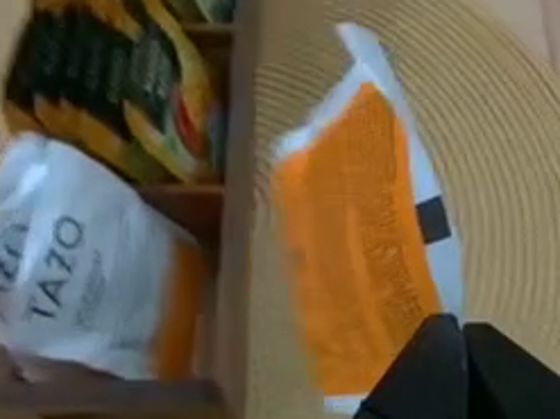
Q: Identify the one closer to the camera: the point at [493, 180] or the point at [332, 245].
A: point at [332, 245]
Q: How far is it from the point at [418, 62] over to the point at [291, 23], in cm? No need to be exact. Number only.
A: 7
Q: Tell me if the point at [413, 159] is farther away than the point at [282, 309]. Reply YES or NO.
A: NO
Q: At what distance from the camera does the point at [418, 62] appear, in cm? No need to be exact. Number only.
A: 37
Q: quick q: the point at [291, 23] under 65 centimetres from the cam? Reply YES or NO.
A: YES
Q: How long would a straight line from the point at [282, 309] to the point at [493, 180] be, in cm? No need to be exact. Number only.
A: 12
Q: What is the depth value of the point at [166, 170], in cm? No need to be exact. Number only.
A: 28
